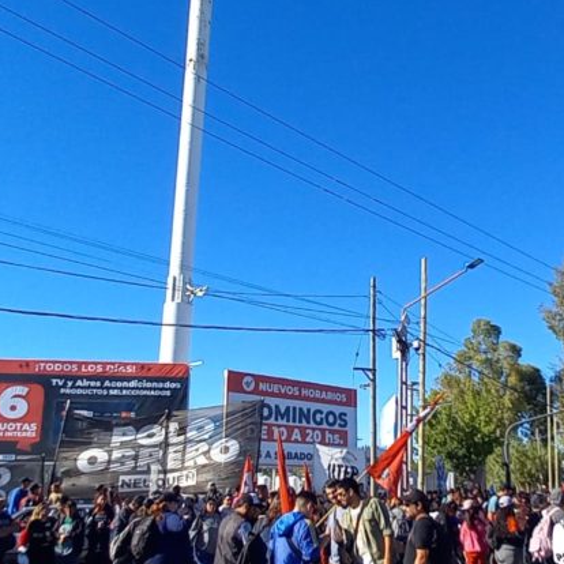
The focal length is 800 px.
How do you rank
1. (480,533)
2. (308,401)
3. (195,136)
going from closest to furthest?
(480,533)
(308,401)
(195,136)

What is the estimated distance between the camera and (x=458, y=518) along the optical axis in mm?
14428

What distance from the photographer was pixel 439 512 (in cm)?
1215

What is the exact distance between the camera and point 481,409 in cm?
5204

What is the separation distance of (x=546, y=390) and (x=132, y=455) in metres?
43.3

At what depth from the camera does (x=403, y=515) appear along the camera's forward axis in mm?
9592

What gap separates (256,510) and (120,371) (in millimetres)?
21339

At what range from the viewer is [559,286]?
127 ft

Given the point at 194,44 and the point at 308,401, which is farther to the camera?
the point at 194,44

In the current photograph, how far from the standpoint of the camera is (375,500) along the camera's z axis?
7.76 m

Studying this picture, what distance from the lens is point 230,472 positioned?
2484 centimetres

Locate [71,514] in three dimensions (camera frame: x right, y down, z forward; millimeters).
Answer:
(-3631, 4155, 14405)

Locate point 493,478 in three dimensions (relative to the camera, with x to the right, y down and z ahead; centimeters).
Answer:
(1704, 1595, 6129)

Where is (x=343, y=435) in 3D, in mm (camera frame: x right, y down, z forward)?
(2497, 6092, 30774)

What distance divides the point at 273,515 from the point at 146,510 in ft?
5.69

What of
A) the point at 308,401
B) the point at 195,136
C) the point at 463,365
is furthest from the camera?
the point at 463,365

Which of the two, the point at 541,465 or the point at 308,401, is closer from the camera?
the point at 308,401

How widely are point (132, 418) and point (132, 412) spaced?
29cm

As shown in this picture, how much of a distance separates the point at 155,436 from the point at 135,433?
0.86 metres

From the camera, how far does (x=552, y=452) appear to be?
5150 centimetres

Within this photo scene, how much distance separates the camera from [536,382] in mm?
61098

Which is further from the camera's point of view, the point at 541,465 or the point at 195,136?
the point at 541,465

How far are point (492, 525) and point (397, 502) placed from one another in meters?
3.04
